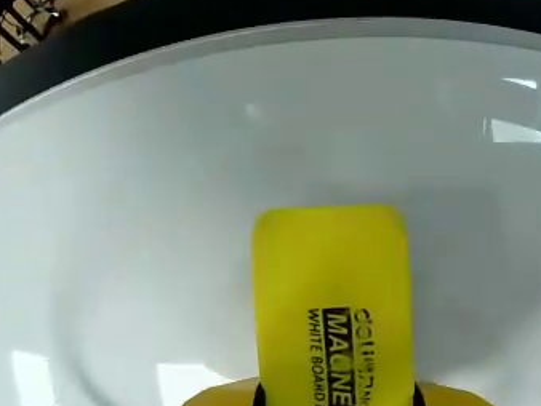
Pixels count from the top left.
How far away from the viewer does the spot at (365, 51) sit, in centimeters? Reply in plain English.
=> Relative to the camera, the spot at (365, 51) sits at a depth of 15.8 centimeters.
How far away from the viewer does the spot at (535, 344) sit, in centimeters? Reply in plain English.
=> Relative to the camera, the spot at (535, 344) sits at a depth of 10.8 centimeters.
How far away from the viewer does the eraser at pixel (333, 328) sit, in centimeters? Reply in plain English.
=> Relative to the camera, the eraser at pixel (333, 328) sits at a depth of 8.7 centimeters.
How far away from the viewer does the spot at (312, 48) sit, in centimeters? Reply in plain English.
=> Relative to the camera, the spot at (312, 48) sits at a depth of 16.4 centimeters.
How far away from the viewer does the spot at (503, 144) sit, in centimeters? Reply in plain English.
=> Relative to the camera, the spot at (503, 144) sits at a depth of 13.3 centimeters.
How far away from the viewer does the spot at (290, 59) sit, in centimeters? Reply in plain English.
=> Relative to the camera, the spot at (290, 59) sits at a depth of 16.5 centimeters.
